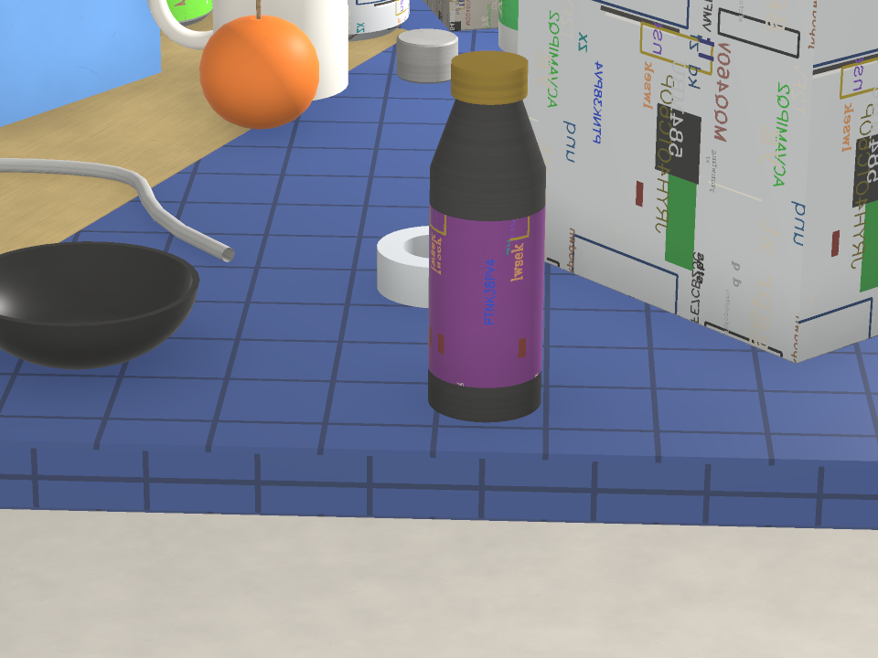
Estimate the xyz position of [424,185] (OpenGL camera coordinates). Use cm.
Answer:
(-0.7, 7.0, -146.1)

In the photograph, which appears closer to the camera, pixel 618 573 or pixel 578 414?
pixel 578 414

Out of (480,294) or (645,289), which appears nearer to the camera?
(480,294)

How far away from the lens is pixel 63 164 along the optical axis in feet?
4.815

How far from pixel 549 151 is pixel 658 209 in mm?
72

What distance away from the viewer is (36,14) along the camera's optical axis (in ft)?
5.066

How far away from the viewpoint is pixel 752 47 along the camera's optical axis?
122.6 cm

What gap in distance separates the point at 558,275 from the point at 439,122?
0.767ft

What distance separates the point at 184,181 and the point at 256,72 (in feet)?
0.259

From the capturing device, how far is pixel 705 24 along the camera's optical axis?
1.244m

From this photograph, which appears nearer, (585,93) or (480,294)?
(480,294)

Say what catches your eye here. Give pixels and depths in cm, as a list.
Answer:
- bowl [91, 297]: 128.8 cm

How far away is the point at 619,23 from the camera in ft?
4.215

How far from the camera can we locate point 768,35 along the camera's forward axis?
3.992ft

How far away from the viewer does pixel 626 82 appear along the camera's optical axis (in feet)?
4.233

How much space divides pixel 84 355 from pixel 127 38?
16.87 inches

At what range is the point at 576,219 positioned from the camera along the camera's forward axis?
1337 millimetres

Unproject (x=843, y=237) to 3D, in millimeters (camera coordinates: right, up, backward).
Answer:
(169, 38, -1245)
